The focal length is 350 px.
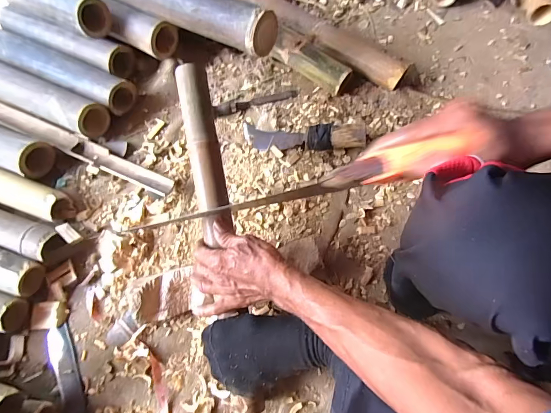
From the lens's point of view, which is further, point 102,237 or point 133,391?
point 102,237

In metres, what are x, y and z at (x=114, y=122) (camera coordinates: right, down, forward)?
(-0.328, -0.171, 0.709)

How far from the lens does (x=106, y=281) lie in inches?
23.08

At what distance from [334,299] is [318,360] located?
0.438ft

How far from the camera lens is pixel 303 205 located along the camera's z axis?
2.077ft

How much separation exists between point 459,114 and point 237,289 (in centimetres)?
32.3

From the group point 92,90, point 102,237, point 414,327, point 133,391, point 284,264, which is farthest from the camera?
point 92,90

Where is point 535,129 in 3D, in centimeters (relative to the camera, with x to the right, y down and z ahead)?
(24.8, -7.4, 33.6)

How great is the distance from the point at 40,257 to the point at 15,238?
6.1cm

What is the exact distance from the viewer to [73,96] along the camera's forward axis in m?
0.670

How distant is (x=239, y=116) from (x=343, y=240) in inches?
12.99

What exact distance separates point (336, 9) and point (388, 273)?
622 millimetres

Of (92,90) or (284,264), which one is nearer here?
(284,264)

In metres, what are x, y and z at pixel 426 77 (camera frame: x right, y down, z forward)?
(0.312, -0.266, 0.725)

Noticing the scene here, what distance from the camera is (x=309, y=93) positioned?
72.0 centimetres

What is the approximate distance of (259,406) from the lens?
48.3 cm

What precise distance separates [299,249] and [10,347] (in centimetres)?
47.9

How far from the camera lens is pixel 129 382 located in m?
0.524

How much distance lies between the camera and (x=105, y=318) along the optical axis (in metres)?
0.566

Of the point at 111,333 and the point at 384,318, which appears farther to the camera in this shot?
the point at 111,333

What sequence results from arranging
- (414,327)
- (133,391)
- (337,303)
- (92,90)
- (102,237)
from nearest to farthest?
(414,327), (337,303), (133,391), (102,237), (92,90)

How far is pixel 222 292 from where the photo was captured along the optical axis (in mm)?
475

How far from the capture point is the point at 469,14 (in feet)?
2.533
